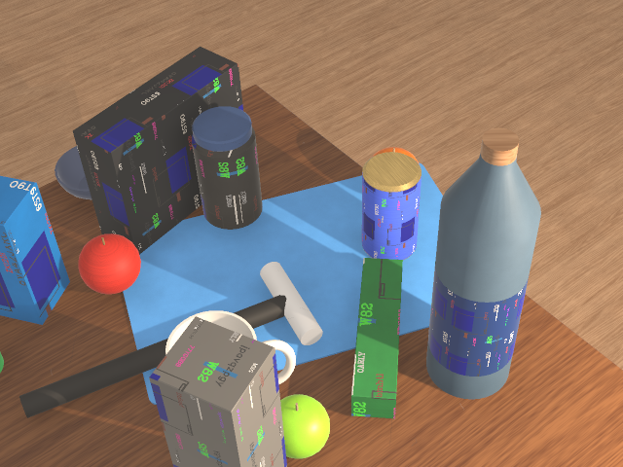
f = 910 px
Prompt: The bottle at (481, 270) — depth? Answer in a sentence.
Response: In this image, the depth of the bottle at (481, 270) is roughly 80 centimetres.

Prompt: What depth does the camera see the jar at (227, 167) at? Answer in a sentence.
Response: The camera is separated from the jar at (227, 167) by 104 centimetres.

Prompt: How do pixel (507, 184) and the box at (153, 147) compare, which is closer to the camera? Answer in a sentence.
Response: Pixel (507, 184) and the box at (153, 147) differ in depth, and the closer of them is pixel (507, 184).

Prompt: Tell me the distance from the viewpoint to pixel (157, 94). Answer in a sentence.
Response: Pixel (157, 94) has a depth from the camera of 105 centimetres.

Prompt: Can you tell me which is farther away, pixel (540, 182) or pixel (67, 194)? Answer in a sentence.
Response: Comparing how far pixel (540, 182) and pixel (67, 194) are from the camera, the farther is pixel (540, 182).

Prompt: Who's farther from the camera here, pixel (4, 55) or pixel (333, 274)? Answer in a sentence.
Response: Comparing how far pixel (4, 55) and pixel (333, 274) are from the camera, the farther is pixel (4, 55).

